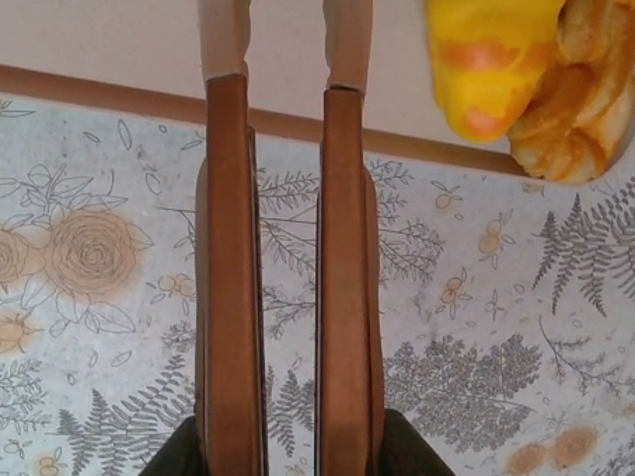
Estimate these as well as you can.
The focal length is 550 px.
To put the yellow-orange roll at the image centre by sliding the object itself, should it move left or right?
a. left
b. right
a

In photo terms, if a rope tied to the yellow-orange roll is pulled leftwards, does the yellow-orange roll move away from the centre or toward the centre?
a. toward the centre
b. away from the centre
a

